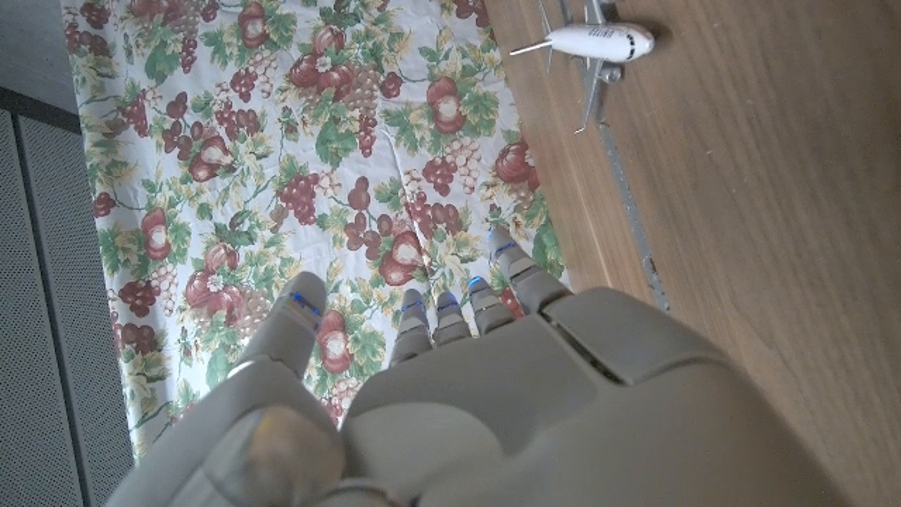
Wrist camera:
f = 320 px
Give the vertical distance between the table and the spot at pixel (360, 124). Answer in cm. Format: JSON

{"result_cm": 26}

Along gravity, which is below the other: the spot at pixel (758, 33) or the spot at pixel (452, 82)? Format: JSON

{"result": "spot at pixel (758, 33)"}

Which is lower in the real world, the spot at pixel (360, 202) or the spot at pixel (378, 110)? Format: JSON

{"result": "spot at pixel (378, 110)"}

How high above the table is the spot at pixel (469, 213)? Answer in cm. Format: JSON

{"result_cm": 12}

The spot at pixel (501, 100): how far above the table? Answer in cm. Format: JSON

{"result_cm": 2}

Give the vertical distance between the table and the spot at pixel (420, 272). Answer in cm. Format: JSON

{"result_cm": 23}

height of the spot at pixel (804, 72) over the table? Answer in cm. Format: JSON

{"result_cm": 0}

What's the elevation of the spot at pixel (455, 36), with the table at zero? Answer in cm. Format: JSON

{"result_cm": 6}

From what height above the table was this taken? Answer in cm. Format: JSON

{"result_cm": 12}

